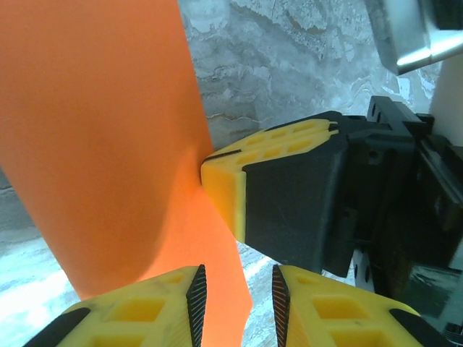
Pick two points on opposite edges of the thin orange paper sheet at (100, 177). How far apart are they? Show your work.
Actual size ≈ 8.2 cm
Edges: (20, 197), (211, 150)
Apparent size = √((211 - 20)² + (197 - 150)²) = 197 px
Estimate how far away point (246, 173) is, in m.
0.108
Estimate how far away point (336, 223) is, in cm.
11.0
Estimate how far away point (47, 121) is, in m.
0.094
